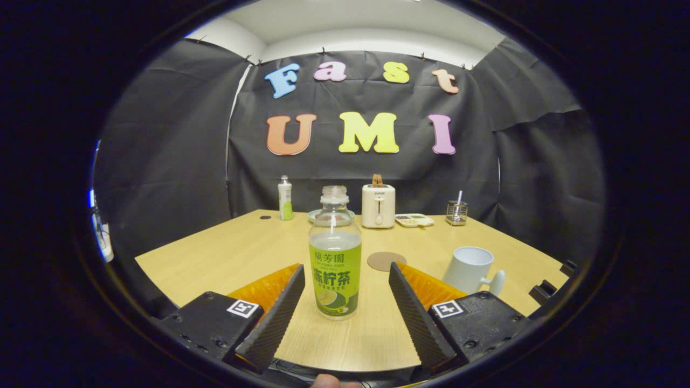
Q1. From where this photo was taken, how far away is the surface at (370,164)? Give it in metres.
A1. That's 0.882 m.

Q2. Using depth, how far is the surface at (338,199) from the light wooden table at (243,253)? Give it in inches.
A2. It comes to 13.9 in.

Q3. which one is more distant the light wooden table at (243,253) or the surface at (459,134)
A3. That would be the surface at (459,134).

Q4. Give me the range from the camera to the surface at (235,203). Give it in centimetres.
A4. It's roughly 86.9 cm from the lens.

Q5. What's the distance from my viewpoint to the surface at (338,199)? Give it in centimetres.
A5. Roughly 16.9 cm from the viewpoint.

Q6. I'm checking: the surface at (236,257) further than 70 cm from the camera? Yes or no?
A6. No.

